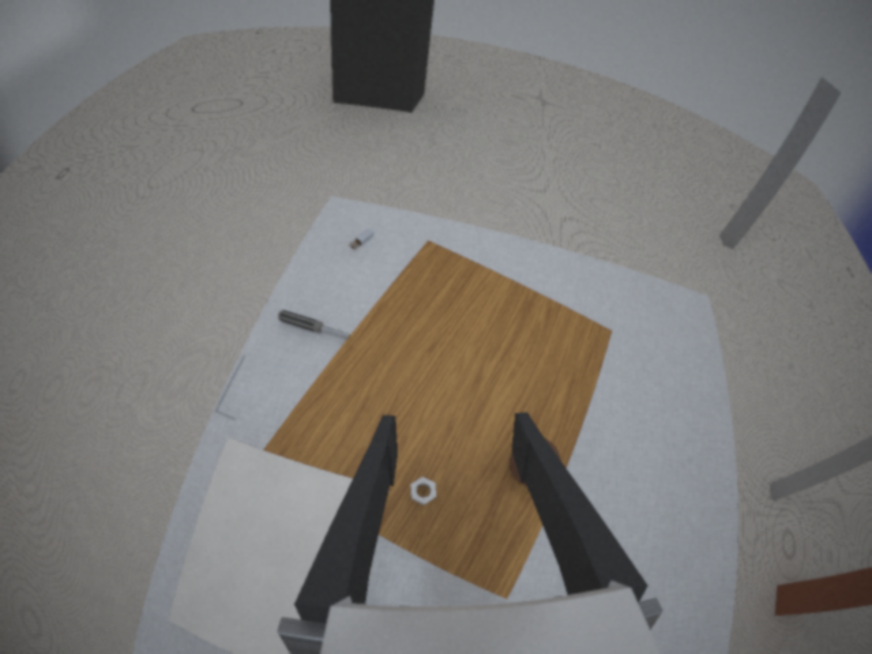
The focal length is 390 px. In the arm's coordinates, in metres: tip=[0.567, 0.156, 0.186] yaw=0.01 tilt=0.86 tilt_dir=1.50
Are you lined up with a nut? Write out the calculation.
Nut: pixel (427, 484)
Going straight down, the gripper lands at: (421, 500)
Error right in the image ≈ 0.006 m
Error up in the image ≈ 0.018 m
Image right, in the arm's axes = (cos(yaw), sin(yaw)) = (cos(0.01), sin(0.01)) = (1.000, 0.010)
Image up, in the arm's axes = (-sin(yaw), cos(yaw)) = (-0.010, 1.000)
Move = error right * image right + error up * image up = 0.006 * (1.000, 0.010) + 0.018 * (-0.010, 1.000) = (0.006, 0.018) m
New position = tip + move = (0.567, 0.156) + (0.006, 0.018) = (0.573, 0.174) m
Length of the move = sqrt(0.006^2 + 0.018^2) = 0.019 m
Lined up (within 0.02 m)? 0.019 < 0.02, so yes
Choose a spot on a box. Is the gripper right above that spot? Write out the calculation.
Box: pixel (254, 548)
Going straight down, the gripper lands at: (421, 500)
Error right in the image ≈ -0.170 m
Error up in the image ≈ -0.066 m
Image right, in the arm's axes = (cos(yaw), sin(yaw)) = (cos(0.01), sin(0.01)) = (1.000, 0.010)
Image up, in the arm's axes = (-sin(yaw), cos(yaw)) = (-0.010, 1.000)
Move = error right * image right + error up * image up = -0.170 * (1.000, 0.010) + (-0.066) * (-0.010, 1.000) = (-0.169, -0.068) m
New position = tip + move = (0.567, 0.156) + (-0.169, -0.068) = (0.398, 0.088) m
Length of the move = sqrt((-0.169)^2 + (-0.068)^2) = 0.182 m
Lined up (within 0.02 m)? 0.182 >= 0.02, so no
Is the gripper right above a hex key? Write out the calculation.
Hex key: pixel (226, 390)
Going straight down, the gripper lands at: (421, 500)
Error right in the image ≈ -0.244 m
Error up in the image ≈ 0.117 m
Image right, in the arm's axes = (cos(yaw), sin(yaw)) = (cos(0.01), sin(0.01)) = (1.000, 0.010)
Image up, in the arm's axes = (-sin(yaw), cos(yaw)) = (-0.010, 1.000)
Move = error right * image right + error up * image up = -0.244 * (1.000, 0.010) + 0.117 * (-0.010, 1.000) = (-0.245, 0.115) m
New position = tip + move = (0.567, 0.156) + (-0.245, 0.115) = (0.322, 0.271) m
Length of the move = sqrt((-0.245)^2 + 0.115^2) = 0.271 m
Lined up (within 0.02 m)? 0.271 >= 0.02, so no
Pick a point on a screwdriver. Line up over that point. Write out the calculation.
Screwdriver: pixel (308, 323)
Going straight down, the gripper lands at: (421, 500)
Error right in the image ≈ -0.147 m
Error up in the image ≈ 0.212 m
Image right, in the arm's axes = (cos(yaw), sin(yaw)) = (cos(0.01), sin(0.01)) = (1.000, 0.010)
Image up, in the arm's axes = (-sin(yaw), cos(yaw)) = (-0.010, 1.000)
Move = error right * image right + error up * image up = -0.147 * (1.000, 0.010) + 0.212 * (-0.010, 1.000) = (-0.149, 0.211) m
New position = tip + move = (0.567, 0.156) + (-0.149, 0.211) = (0.418, 0.367) m
Length of the move = sqrt((-0.149)^2 + 0.211^2) = 0.258 m
Lined up before moving (within 0.02 m)? 0.258 >= 0.02, so no
